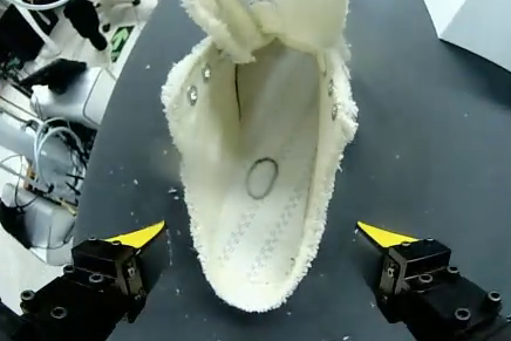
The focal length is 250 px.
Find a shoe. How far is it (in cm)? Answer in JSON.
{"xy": [260, 109], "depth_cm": 20.9}
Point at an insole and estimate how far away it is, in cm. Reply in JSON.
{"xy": [264, 206], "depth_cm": 17.9}
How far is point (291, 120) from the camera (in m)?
0.207
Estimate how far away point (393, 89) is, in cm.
22.5
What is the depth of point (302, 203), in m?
0.180
